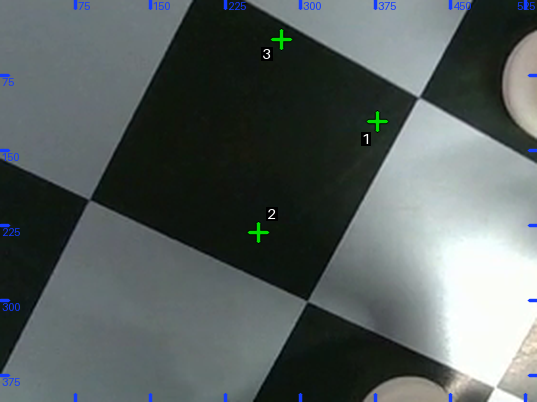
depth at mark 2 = 10 cm.
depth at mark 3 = 10 cm.
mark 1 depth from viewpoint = 10 cm.
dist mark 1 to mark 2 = 2 cm.
